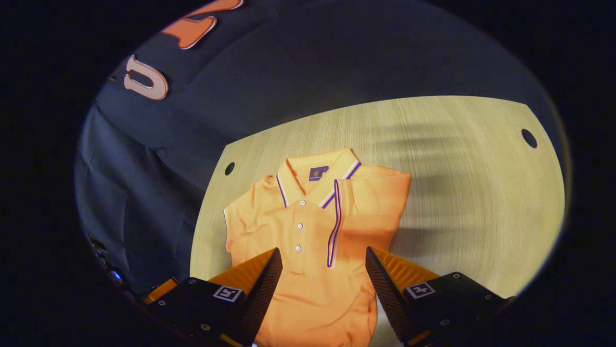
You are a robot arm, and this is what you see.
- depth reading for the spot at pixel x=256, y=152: 491 mm
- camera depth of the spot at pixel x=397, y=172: 227 mm
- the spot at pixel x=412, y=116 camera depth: 263 mm
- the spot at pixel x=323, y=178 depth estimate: 289 mm
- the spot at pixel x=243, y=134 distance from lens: 577 mm
